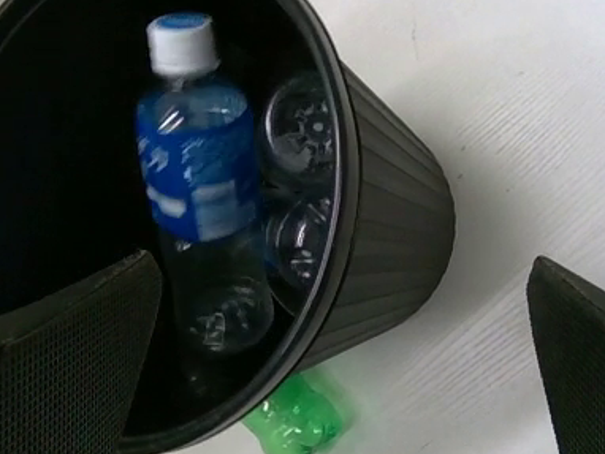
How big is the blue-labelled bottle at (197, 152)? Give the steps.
Real size ≈ 18.3 cm
Edges: (183, 14), (218, 355)
Size in pixels = √((218 - 183)² + (355 - 14)²) = 343 px
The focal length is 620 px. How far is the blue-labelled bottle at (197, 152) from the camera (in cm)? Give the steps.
Depth = focal length · real size / size in pixels = 620 · 18.3 / 343 = 33.1 cm
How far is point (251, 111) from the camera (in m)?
0.340
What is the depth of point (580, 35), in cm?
46.4
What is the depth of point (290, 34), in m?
0.327
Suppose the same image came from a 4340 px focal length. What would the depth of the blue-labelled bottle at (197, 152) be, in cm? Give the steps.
Depth = focal length · real size / size in pixels = 4340 · 18.3 / 343 = 231.6 cm
